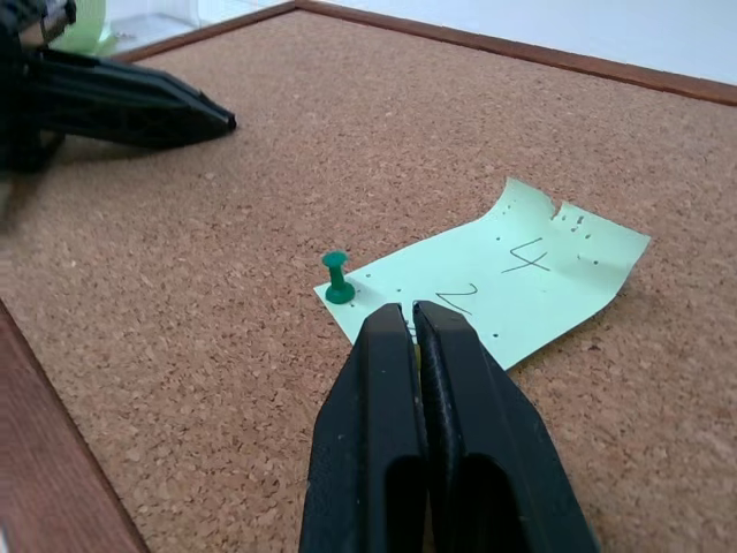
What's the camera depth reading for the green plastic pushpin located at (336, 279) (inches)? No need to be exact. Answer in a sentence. From where the picture was taken, the green plastic pushpin located at (336, 279) is about 5 inches away.
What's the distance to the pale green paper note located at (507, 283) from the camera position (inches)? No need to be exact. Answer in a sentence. The distance between the lens and the pale green paper note located at (507, 283) is 5 inches.
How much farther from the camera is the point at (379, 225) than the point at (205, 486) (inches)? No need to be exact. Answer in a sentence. Compared with the point at (205, 486), the point at (379, 225) is farther from the lens by 2 inches.
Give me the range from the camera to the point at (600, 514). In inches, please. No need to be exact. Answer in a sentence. The camera depth at the point at (600, 514) is 3 inches.
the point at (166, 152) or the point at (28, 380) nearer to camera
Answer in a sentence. Of the point at (166, 152) and the point at (28, 380), the shallower in depth is the point at (28, 380).
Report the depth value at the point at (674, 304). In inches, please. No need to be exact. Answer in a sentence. The z-distance from the camera to the point at (674, 304) is 5 inches.
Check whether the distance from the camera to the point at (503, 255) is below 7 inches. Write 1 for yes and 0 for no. 1
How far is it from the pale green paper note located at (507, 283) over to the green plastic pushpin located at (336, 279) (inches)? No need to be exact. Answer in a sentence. From the pale green paper note located at (507, 283) to the green plastic pushpin located at (336, 279) it is 2 inches.
